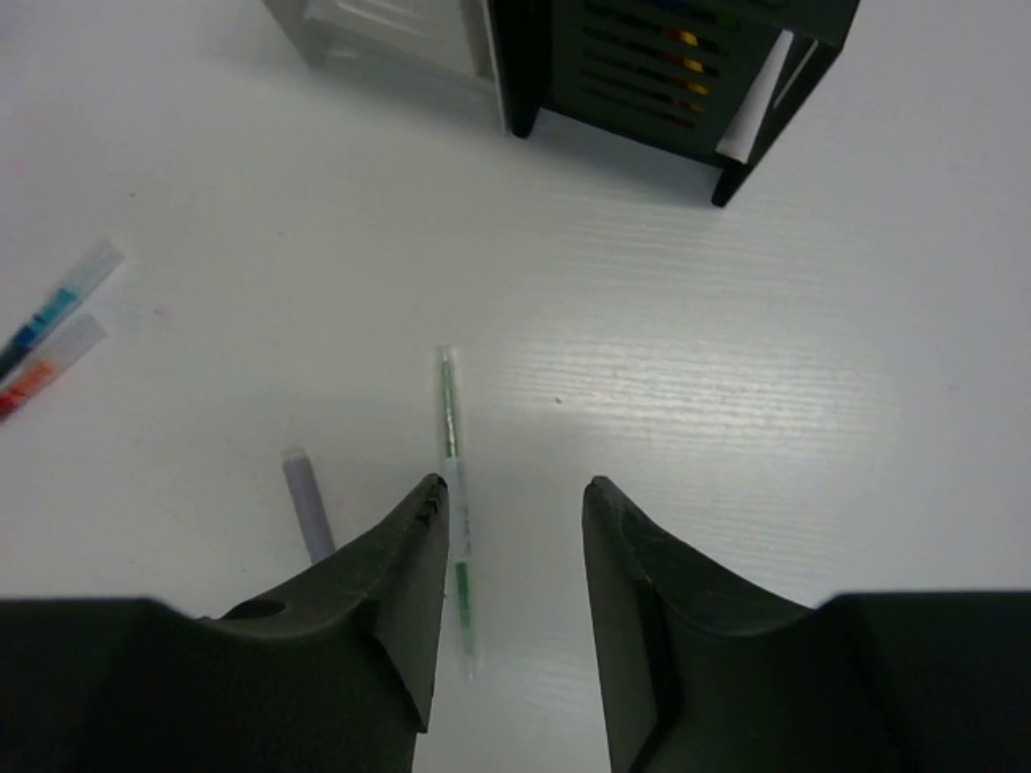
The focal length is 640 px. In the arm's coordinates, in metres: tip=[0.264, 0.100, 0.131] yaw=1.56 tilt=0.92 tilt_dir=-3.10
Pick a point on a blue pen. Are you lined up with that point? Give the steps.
Blue pen: pixel (102, 261)
Where the gripper would land if lowered straight down: (539, 464)
Offset right in the image: about -0.215 m
Offset up in the image: about 0.101 m
Image right, in the arm's axes = (cos(yaw), sin(yaw)) = (cos(1.56), sin(1.56)) = (0.011, 1.000)
Image up, in the arm's axes = (-sin(yaw), cos(yaw)) = (-1.000, 0.011)
Move = offset right * image right + offset up * image up = -0.215 * (0.011, 1.000) + 0.101 * (-1.000, 0.011) = (-0.103, -0.214) m
Target = tip + move = (0.264, 0.100) + (-0.103, -0.214) = (0.161, -0.114) m
Length of the move = sqrt((-0.103)^2 + (-0.214)^2) = 0.237 m
Lined up (within 0.02 m)? 0.237 >= 0.02, so no
